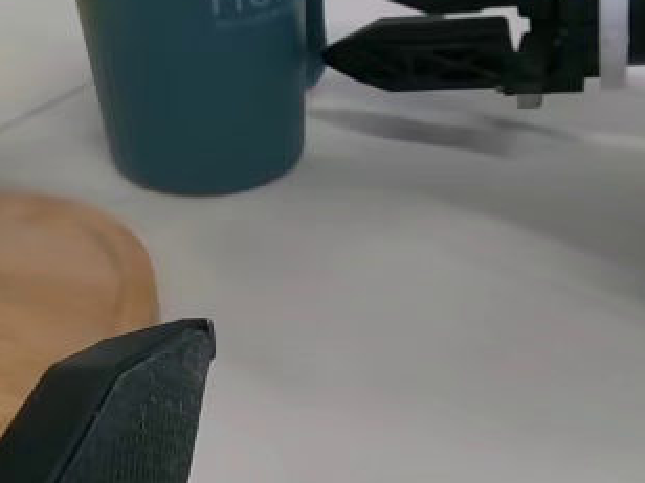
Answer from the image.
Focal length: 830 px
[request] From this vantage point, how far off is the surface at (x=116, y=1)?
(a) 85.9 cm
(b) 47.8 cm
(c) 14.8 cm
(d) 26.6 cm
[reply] (d)
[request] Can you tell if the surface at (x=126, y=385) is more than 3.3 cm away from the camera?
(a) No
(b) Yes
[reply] (b)
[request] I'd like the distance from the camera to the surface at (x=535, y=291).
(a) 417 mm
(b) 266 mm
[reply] (b)
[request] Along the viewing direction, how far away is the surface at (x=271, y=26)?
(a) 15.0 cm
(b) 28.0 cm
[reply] (b)
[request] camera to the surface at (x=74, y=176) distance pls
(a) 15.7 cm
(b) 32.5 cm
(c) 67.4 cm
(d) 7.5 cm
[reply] (b)
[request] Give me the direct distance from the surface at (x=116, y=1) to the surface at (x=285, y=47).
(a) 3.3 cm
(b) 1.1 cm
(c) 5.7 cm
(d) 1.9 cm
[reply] (c)
